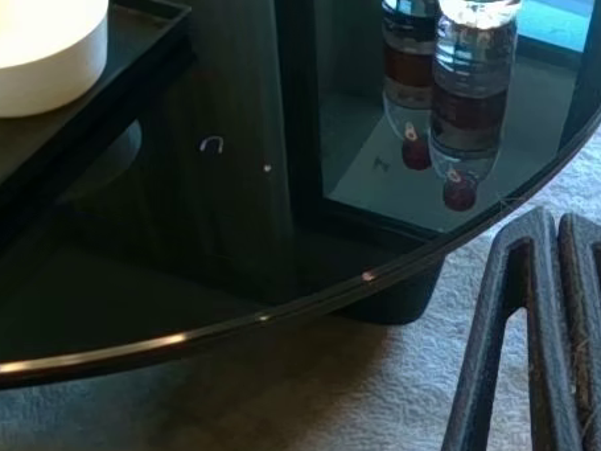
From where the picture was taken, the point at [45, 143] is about 54.0 centimeters away.
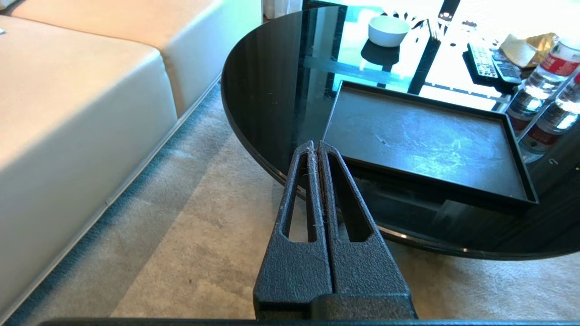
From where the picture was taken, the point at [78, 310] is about 73.1 centimeters away.
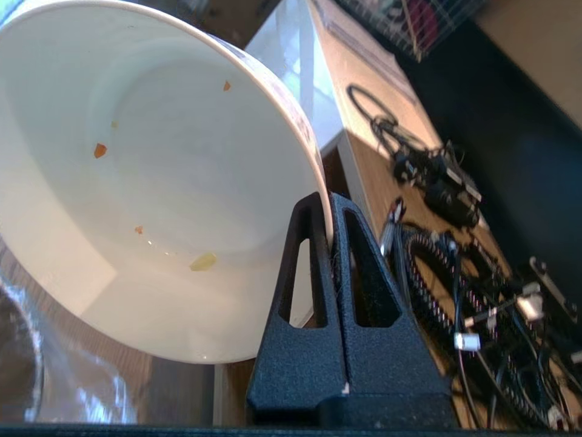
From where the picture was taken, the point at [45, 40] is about 11.7 centimeters away.
